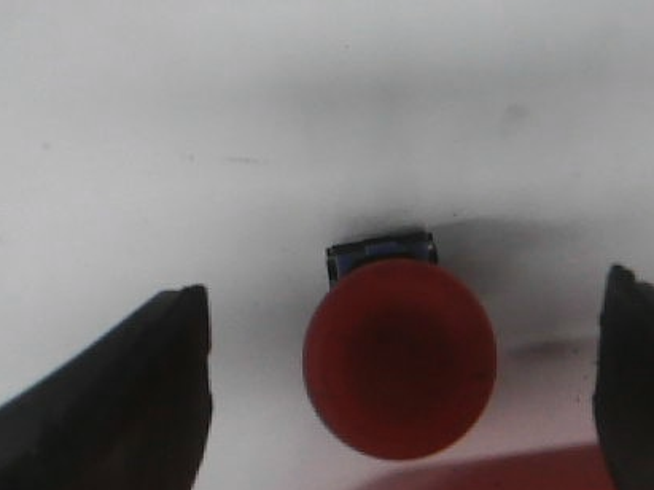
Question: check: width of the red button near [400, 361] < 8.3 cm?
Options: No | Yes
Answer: Yes

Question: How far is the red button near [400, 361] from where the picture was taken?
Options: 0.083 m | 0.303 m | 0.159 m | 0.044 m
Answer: 0.159 m

